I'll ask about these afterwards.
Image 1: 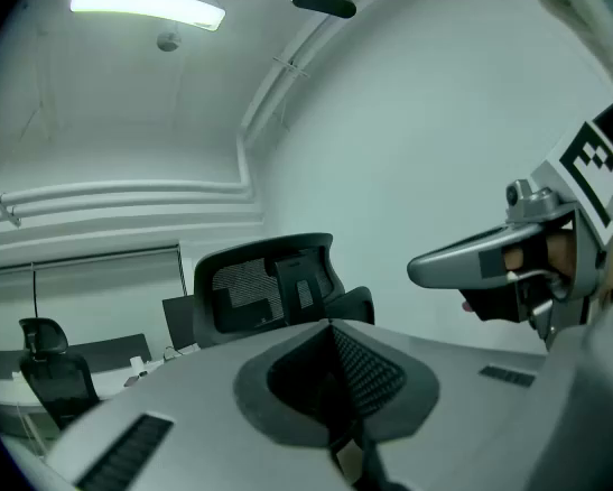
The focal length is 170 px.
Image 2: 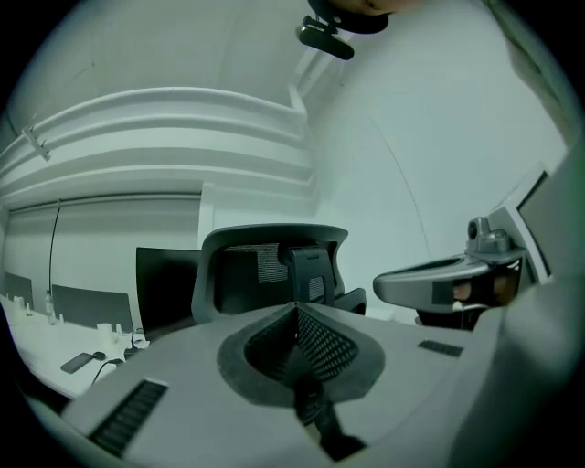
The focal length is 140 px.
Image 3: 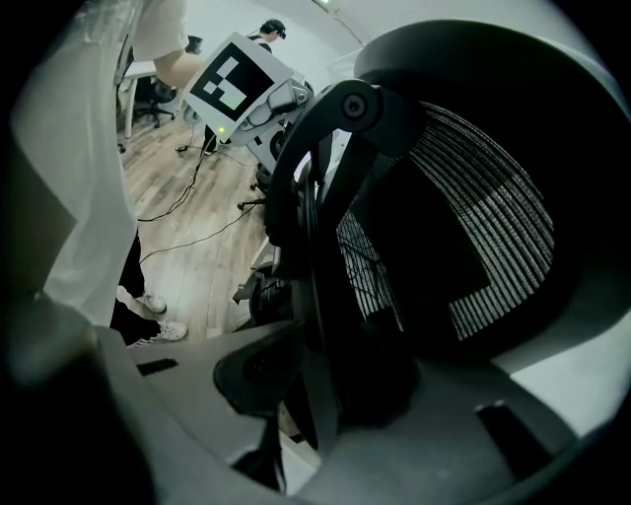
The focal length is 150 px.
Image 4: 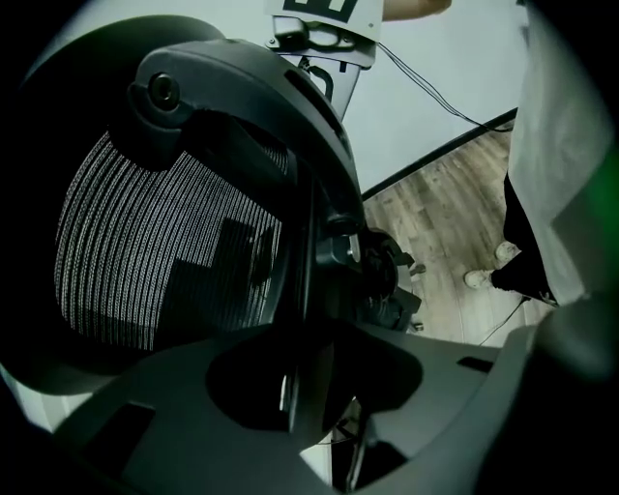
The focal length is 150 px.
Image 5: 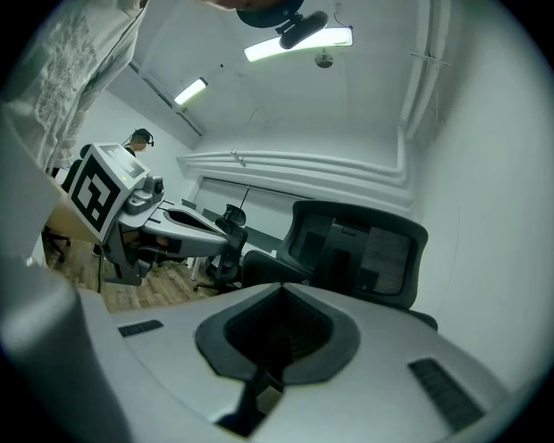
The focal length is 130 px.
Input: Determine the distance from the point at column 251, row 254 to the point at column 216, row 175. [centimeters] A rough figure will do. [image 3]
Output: 97 cm
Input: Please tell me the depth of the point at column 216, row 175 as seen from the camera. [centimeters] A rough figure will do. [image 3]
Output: 127 cm
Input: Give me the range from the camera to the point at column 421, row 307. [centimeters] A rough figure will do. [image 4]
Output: 73 cm
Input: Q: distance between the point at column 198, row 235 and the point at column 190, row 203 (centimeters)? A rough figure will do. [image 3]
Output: 32 cm
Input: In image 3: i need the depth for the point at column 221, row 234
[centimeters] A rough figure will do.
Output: 104 cm
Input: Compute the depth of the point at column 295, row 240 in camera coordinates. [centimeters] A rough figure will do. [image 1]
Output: 30 cm
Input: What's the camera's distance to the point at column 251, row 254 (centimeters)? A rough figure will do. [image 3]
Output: 114 cm
